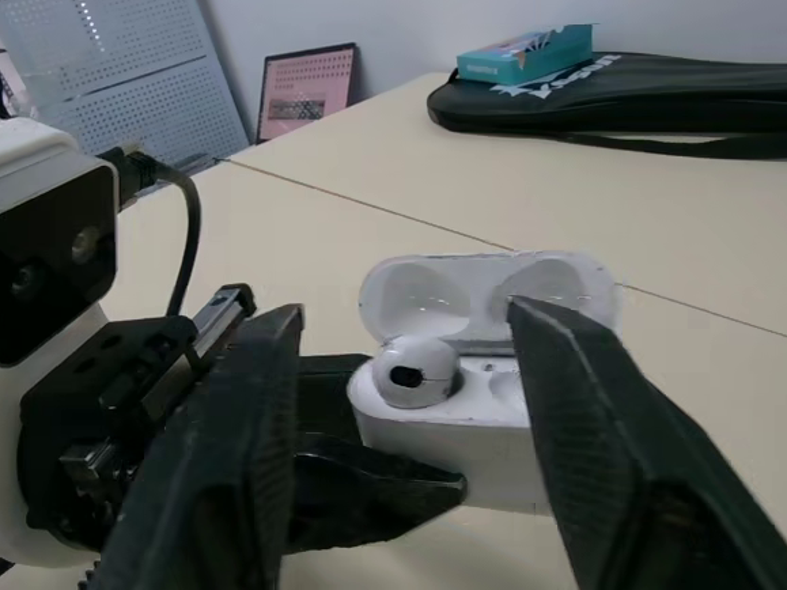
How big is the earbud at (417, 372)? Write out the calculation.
True size ≈ 1.7 cm
Opposite edges: (373, 372), (454, 372)
Size in pixels = 454 − 373 = 81 px
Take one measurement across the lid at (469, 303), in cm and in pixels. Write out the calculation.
True size ≈ 5.4 cm
Opposite edges: (359, 307), (618, 298)
Size in pixels = √((618 − 359)² + (307 − 298)²) = 259 px
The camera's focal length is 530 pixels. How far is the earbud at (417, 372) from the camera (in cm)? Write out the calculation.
Depth = focal length × true size ÷ size in pixels = 530 × 1.7 ÷ 81 = 11.1 cm
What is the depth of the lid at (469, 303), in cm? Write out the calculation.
Depth = focal length × true size ÷ size in pixels = 530 × 5.4 ÷ 259 = 11.1 cm
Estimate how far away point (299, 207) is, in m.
0.52
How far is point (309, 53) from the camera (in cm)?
98.4
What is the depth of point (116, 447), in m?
0.12
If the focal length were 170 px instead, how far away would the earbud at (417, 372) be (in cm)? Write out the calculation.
Depth = focal length × true size ÷ size in pixels = 170 × 1.7 ÷ 81 = 3.6 cm
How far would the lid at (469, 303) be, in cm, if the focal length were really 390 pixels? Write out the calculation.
Depth = focal length × true size ÷ size in pixels = 390 × 5.4 ÷ 259 = 8.1 cm
